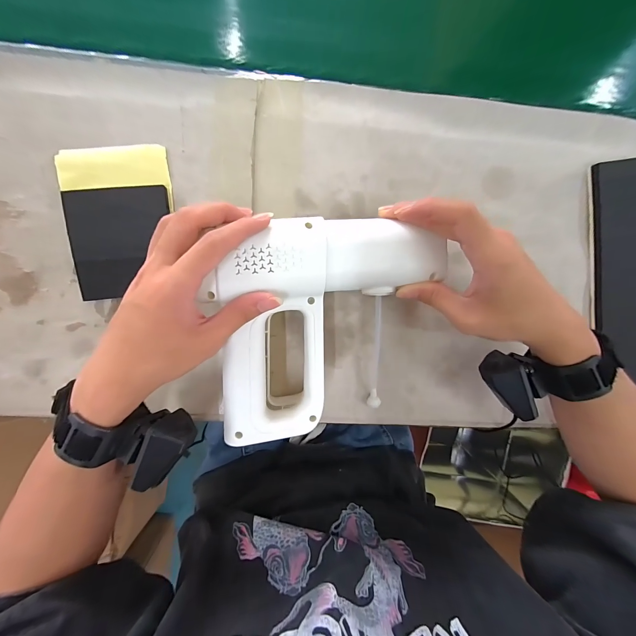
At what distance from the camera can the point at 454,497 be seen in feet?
3.185

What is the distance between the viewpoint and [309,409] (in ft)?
0.814

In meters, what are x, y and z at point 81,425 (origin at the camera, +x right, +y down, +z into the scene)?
(-0.164, 0.075, 0.201)

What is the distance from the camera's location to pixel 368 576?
28.6 cm

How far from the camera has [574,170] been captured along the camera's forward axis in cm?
30.5

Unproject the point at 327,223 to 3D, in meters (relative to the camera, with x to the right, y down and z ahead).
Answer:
(0.008, -0.077, 0.236)

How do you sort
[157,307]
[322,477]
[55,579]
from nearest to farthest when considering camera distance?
1. [157,307]
2. [55,579]
3. [322,477]

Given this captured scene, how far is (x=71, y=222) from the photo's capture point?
0.269 m

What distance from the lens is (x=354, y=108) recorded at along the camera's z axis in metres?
0.285

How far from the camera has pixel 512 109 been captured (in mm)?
292

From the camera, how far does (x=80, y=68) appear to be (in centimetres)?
27.6

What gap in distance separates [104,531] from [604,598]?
1.392 ft

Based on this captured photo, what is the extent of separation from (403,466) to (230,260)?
38.8 cm

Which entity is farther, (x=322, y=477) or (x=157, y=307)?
(x=322, y=477)

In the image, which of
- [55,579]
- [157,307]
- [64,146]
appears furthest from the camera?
[64,146]

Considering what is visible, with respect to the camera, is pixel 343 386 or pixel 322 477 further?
pixel 322 477

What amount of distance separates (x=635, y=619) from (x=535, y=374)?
17.6 cm

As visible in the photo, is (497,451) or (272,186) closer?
(272,186)

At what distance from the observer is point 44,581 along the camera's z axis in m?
0.228

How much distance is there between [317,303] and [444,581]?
0.320 meters

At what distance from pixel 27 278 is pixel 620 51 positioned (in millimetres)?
1818

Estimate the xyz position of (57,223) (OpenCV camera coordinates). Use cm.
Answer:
(-24.0, -8.7, 26.7)

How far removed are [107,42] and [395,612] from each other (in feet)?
8.220
